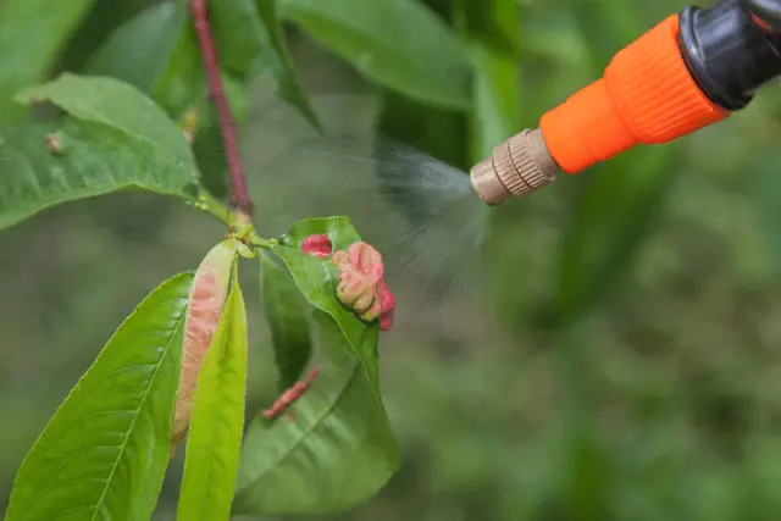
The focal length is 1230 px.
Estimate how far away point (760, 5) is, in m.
0.292
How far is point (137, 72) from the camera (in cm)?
41.8
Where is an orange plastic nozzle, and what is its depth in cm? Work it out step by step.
Pixel: (630, 103)
Opposite edges: (549, 151), (686, 71)
Span in pixels = √((686 − 549)² + (151 − 71)²) = 159 px
Actual span ≈ 4.2 cm
Depth = focal length × actual span / span in pixels = 1230 × 4.2 / 159 = 32.5 cm
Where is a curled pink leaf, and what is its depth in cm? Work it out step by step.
Pixel: (200, 331)
Opposite edges: (171, 453), (222, 243)
Span in pixels = √((222 − 171)² + (453 − 243)²) = 216 px
Actual span ≈ 5.8 cm
Depth = focal length × actual span / span in pixels = 1230 × 5.8 / 216 = 33.0 cm
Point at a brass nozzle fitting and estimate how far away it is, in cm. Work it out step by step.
Pixel: (514, 168)
Opposite edges: (475, 190), (547, 150)
Span in pixels = √((547 − 475)² + (190 − 150)²) = 82 px
Actual span ≈ 2.3 cm
Depth = focal length × actual span / span in pixels = 1230 × 2.3 / 82 = 34.5 cm
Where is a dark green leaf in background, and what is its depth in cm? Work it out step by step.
Pixel: (115, 111)
Opposite edges: (31, 87), (192, 154)
Span in pixels = √((192 − 31)² + (154 − 87)²) = 174 px
Actual span ≈ 5.2 cm
Depth = focal length × actual span / span in pixels = 1230 × 5.2 / 174 = 36.8 cm
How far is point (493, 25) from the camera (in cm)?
44.2
